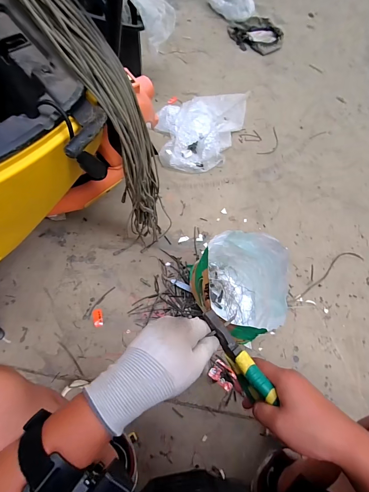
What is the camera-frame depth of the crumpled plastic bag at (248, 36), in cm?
147.5
